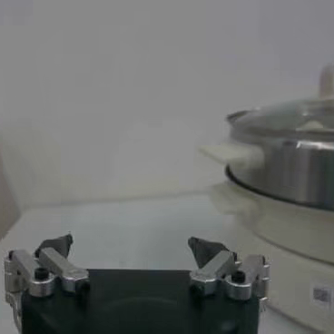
- From the camera, how far is the steamer located at x=323, y=171? Tell me briefly.
- Looks like 11.1 inches.
- From the camera, how far is pixel x=67, y=165? Tell me briefly.
- Looks like 28.2 inches.
- From the camera, how far is pixel x=219, y=203? Tell me briefly.
- Looks like 14.3 inches.
- From the camera, how far is pixel x=152, y=47? Tell me briefly.
- Looks like 26.3 inches.
- From the camera, how far is pixel x=20, y=204? Tell me briefly.
- Looks like 28.7 inches.
- From the camera, how far is pixel x=163, y=260? Tell me briefly.
- Looks like 19.3 inches.
- Pixel x=163, y=192 or pixel x=196, y=218, which one's closer? Tell me briefly.
- That's pixel x=196, y=218.
